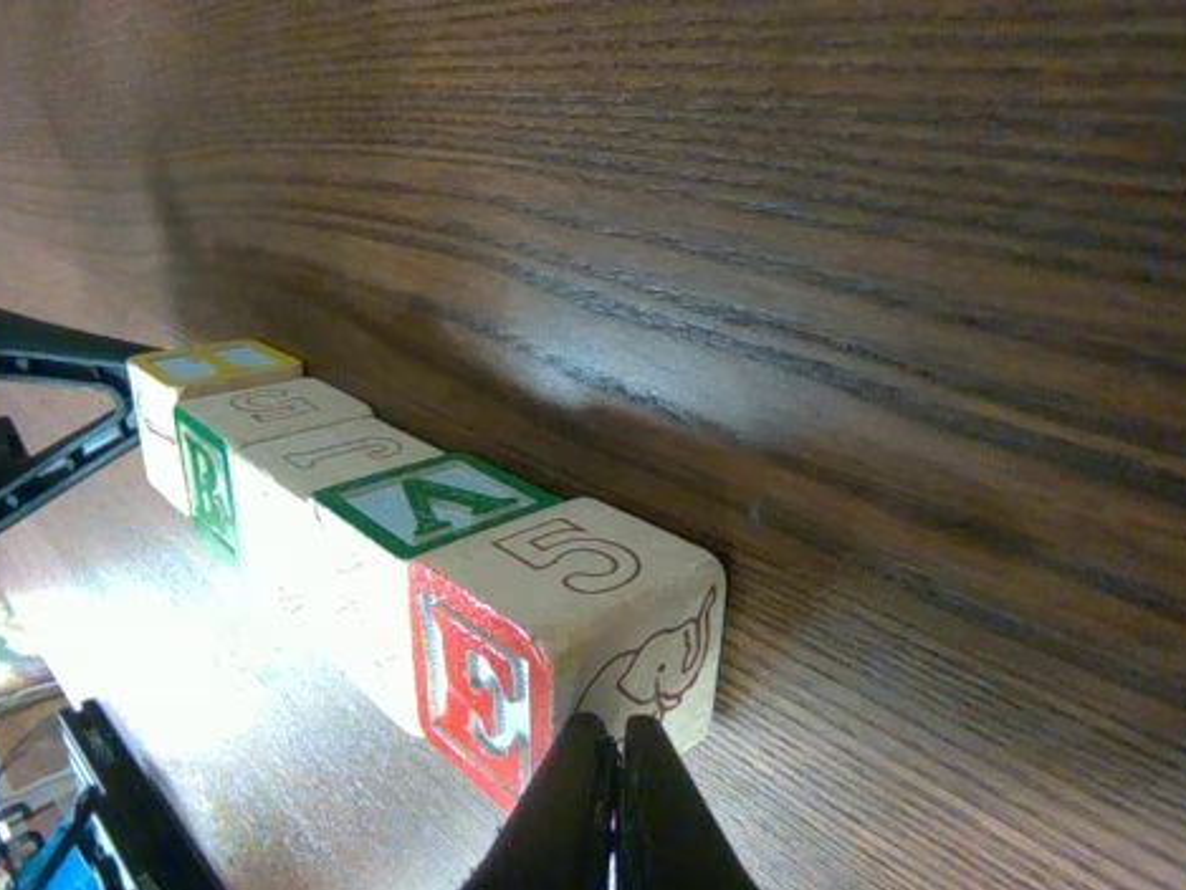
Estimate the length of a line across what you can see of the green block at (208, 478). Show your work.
Physical span ≈ 2.4 cm
Edge pixels: (200, 422), (218, 542)
Span in the image = sqrt((218 - 200)^2 + (542 - 422)^2) = 121 px
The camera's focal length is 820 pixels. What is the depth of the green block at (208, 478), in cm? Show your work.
Distance from the camera = focal length * physical span / span in the image = 820 * 2.4 / 121 = 16.3 cm
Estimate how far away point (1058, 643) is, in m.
0.08
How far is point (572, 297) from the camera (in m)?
0.12
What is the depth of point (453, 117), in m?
0.13
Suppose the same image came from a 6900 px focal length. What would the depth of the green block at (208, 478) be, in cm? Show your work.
Distance from the camera = focal length * physical span / span in the image = 6900 * 2.4 / 121 = 136.9 cm
